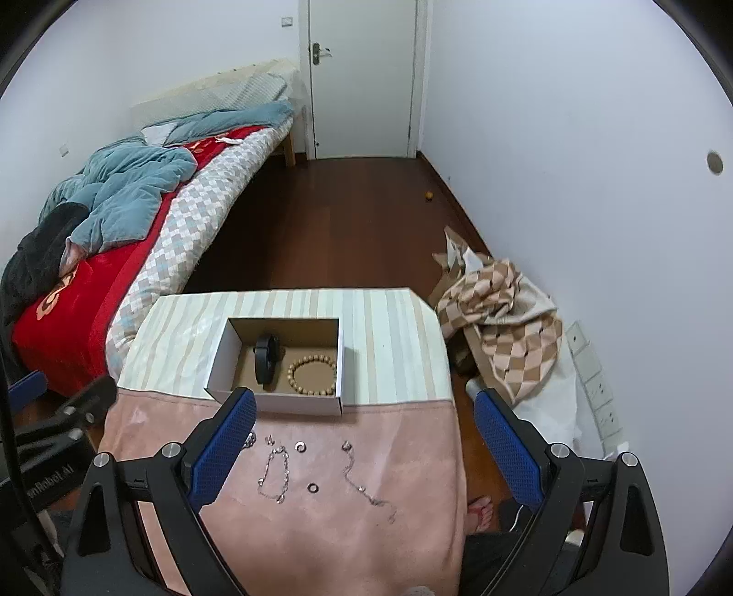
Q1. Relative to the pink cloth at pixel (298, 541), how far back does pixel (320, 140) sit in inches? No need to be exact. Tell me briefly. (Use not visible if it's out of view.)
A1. by 68 in

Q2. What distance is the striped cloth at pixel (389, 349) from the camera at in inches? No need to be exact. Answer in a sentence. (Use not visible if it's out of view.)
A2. I'd estimate 17 in.

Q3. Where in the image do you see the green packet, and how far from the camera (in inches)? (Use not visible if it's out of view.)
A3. not visible

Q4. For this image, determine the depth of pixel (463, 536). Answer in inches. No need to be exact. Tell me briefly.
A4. Around 11 in.

